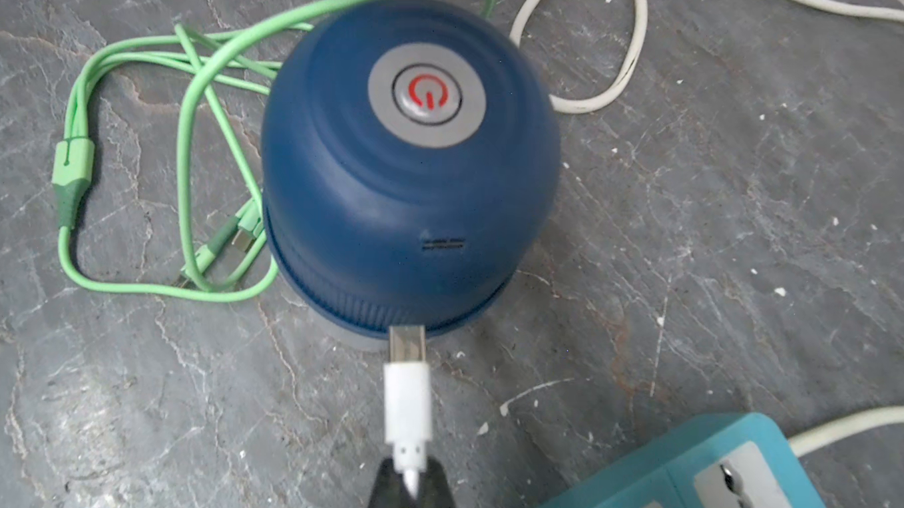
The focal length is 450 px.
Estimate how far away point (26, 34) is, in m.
0.226
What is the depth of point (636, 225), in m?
0.241
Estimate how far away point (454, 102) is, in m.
0.110
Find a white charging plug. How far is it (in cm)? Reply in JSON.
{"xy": [407, 399], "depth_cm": 8.7}
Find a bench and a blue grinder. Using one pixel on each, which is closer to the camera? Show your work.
Bench: at (10, 412), depth ≈ 16.6 cm
Blue grinder: at (405, 157), depth ≈ 10.2 cm
Compare the depths: 10.2 < 16.6
Closer: blue grinder
